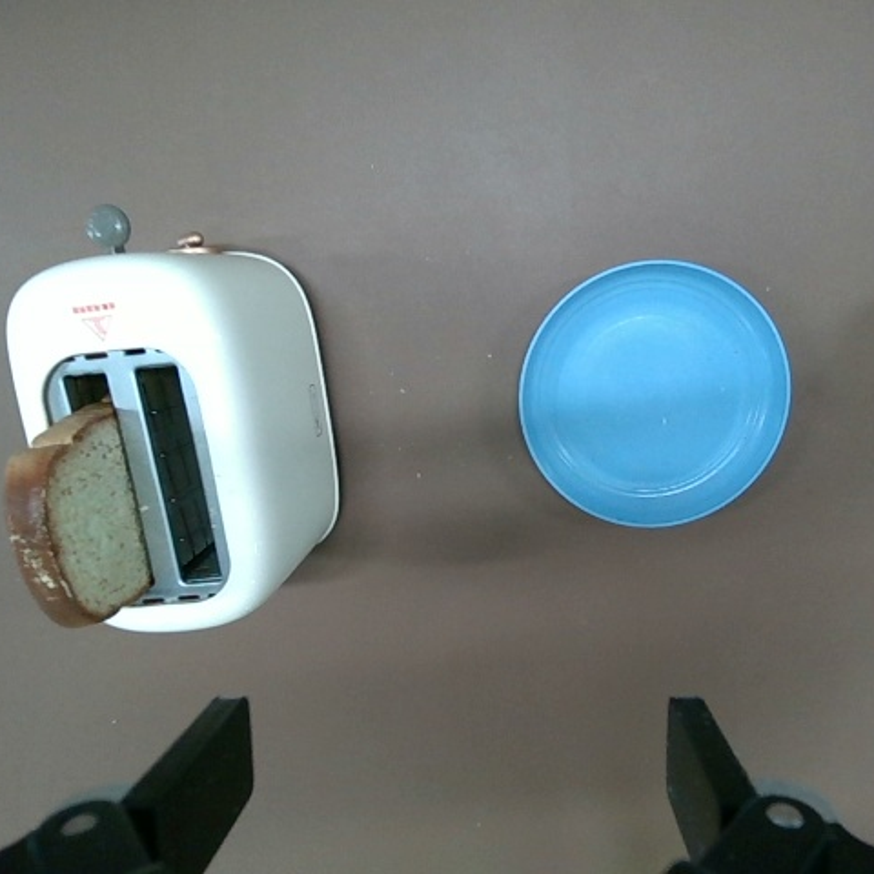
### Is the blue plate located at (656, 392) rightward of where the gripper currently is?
Yep.

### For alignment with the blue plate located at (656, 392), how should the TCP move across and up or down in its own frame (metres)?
0.123 m right; 0.069 m up.

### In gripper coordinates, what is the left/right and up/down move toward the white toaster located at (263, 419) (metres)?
0.134 m left; 0.055 m up.

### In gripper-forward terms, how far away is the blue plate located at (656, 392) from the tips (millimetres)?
378 mm.

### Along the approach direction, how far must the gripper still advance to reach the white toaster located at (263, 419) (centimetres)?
25.6 cm.

